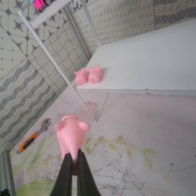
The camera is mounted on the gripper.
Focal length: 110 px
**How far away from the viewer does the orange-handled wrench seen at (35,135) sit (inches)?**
18.3 in

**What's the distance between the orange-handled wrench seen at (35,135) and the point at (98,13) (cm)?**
61.1 cm

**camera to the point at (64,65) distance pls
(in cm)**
64.8 cm

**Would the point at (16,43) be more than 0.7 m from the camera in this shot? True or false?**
false

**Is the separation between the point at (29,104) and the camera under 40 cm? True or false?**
false

